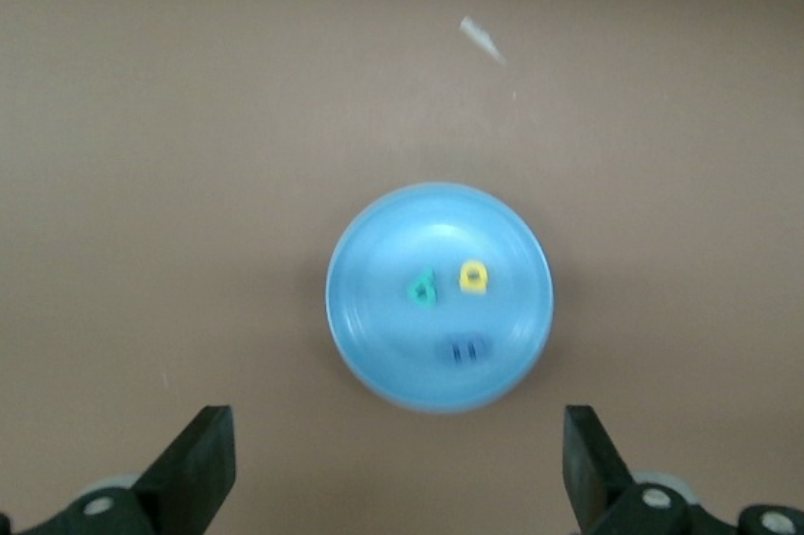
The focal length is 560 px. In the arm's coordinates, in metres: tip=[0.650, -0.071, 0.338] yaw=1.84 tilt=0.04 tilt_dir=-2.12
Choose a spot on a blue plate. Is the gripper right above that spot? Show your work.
Blue plate: pixel (436, 345)
Going straight down, the gripper lands at: (436, 253)
Error right in the picture ≈ -0.002 m
Error up in the picture ≈ -0.085 m
Picture right, in the arm's axes = (cos(yaw), sin(yaw)) = (cos(1.84), sin(1.84)) = (-0.266, 0.964)
Picture up, in the arm's axes = (-sin(yaw), cos(yaw)) = (-0.964, -0.266)
Move = error right × picture right + error up × picture up = -0.002 × (-0.266, 0.964) + (-0.085) × (-0.964, -0.266) = (0.082, 0.021) m
Target = tip + move = (0.650, -0.071) + (0.082, 0.021) = (0.732, -0.050) m
Length of the move = √(0.082² + 0.021²) = 0.085 m
Lined up (within 0.02 m)? 0.085 ≥ 0.02, so no
